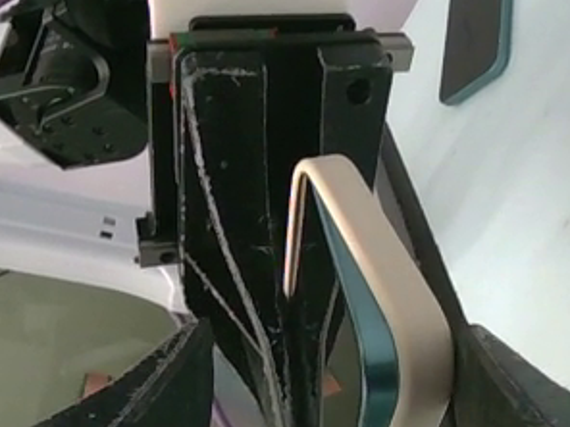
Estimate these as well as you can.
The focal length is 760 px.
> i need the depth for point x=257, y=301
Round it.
0.22 m.
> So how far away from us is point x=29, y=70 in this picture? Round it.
0.33 m.
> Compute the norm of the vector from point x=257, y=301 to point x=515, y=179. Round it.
0.31 m.
